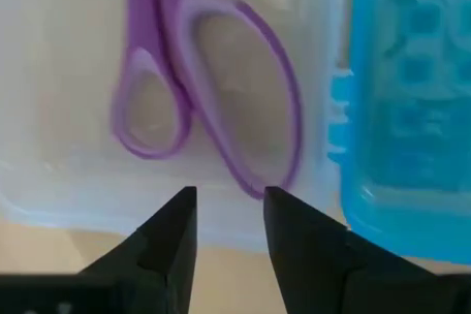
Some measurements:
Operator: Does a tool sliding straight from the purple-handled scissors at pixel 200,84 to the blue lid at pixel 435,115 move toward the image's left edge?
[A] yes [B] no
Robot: B
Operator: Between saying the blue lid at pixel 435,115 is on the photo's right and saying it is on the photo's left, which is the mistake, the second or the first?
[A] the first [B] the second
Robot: B
